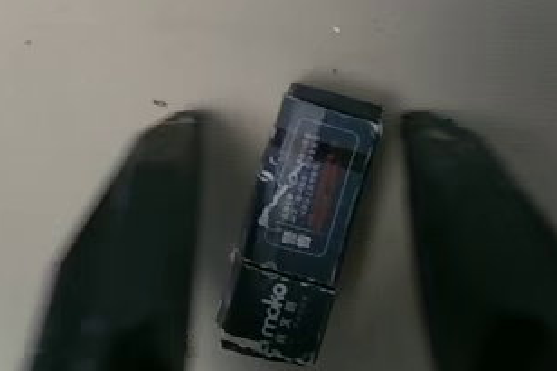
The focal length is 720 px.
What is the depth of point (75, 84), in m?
0.121
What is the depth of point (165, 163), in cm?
10.2
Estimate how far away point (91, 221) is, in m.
0.093
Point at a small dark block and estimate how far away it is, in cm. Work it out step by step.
Pixel: (304, 223)
Edges: (264, 357), (337, 95)
Apparent size = sqrt((337 - 264)**2 + (357 - 95)**2) = 272 px
True size ~ 4.2 cm
Depth = focal length * true size / apparent size = 720 * 4.2 / 272 = 11.1 cm
